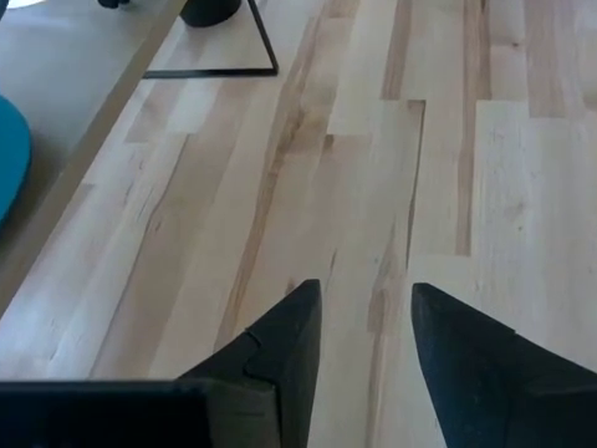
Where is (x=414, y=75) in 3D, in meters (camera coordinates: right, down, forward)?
(0.113, -0.144, 0.383)

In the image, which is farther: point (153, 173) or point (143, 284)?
point (153, 173)

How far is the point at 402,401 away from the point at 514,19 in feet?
1.24

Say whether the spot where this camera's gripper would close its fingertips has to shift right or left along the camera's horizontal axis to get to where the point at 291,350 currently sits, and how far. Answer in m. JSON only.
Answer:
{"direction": "left", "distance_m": 0.020}

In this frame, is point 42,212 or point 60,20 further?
point 60,20

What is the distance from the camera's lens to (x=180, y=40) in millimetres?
510

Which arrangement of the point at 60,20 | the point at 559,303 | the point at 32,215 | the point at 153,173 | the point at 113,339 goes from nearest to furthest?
the point at 32,215, the point at 559,303, the point at 60,20, the point at 113,339, the point at 153,173

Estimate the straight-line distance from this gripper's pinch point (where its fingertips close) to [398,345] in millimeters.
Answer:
174

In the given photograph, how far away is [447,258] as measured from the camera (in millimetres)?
285

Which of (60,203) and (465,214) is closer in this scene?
(60,203)

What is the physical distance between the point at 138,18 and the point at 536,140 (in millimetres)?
306

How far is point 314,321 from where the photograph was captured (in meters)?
0.09

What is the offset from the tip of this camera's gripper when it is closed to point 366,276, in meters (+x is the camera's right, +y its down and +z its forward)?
(0.031, 0.019, 0.186)

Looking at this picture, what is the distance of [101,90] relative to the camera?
0.23m

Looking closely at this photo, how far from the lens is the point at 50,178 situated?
0.673 feet

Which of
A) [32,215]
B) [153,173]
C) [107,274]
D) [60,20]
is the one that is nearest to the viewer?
[32,215]

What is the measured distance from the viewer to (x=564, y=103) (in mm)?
324

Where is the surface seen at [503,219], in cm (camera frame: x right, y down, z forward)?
(15.2, -0.3, 28.8)

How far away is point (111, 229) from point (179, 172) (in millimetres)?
80

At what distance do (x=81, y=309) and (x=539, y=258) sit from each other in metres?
0.36

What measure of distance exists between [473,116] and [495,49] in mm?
89

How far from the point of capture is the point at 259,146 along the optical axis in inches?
15.25

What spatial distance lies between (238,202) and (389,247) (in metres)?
0.14

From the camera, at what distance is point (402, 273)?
0.945ft

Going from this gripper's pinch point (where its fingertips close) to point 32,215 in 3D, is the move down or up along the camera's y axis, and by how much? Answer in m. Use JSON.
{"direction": "up", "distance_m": 0.024}

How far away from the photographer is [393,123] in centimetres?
35.9

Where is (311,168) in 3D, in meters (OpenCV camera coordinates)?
(0.012, -0.049, 0.358)
